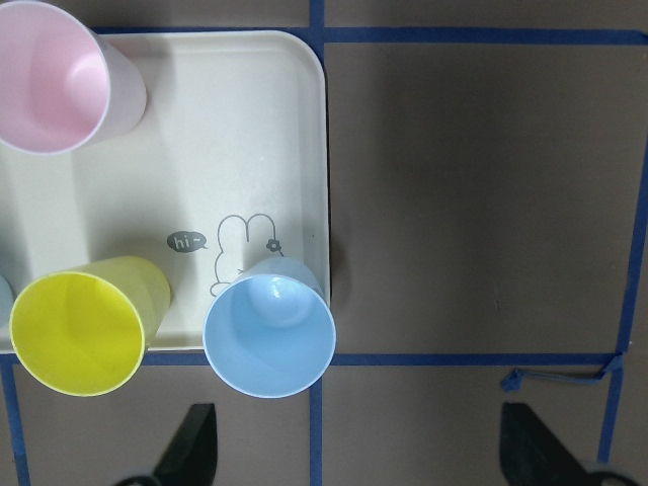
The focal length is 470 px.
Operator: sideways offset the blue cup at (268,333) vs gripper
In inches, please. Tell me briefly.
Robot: 2.1 inches left or so.
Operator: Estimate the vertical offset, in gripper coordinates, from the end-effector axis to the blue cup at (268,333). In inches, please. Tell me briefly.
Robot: The gripper should go 0.8 inches down.
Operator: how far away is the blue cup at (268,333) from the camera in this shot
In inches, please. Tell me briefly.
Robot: Depth: 12.7 inches.
